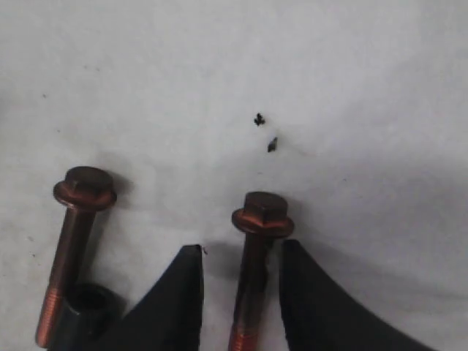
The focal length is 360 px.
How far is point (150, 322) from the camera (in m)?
0.075
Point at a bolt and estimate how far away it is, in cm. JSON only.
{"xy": [264, 221], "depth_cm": 11.1}
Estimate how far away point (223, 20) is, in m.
0.115
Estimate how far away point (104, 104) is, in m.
0.124
